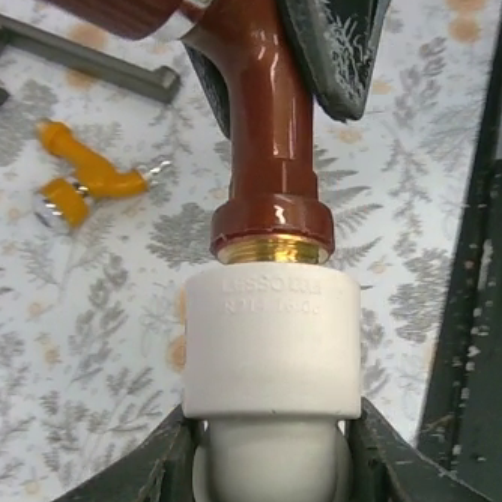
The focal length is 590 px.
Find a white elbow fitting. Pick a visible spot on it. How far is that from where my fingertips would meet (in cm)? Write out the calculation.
Where the fingertips would meet: at (277, 414), depth ≈ 14.9 cm
White elbow fitting: at (271, 376), depth ≈ 11.0 cm
Ahead = object depth - fingertip depth = 11.0 - 14.9 = -3.9 cm
Right of the fingertips ≈ -0.1 cm
Down from the fingertips ≈ -1.2 cm
Straight-line distance = √(ahead² + right² + down²) = √((-3.9)² + (-0.1)² + (-1.2)²) = 4.1 cm
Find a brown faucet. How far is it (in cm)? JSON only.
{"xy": [274, 218], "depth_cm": 12.2}
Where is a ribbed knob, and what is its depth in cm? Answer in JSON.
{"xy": [131, 5], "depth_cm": 11.3}
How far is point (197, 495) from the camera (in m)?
0.119
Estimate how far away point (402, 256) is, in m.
0.463
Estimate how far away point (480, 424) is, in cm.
41.8
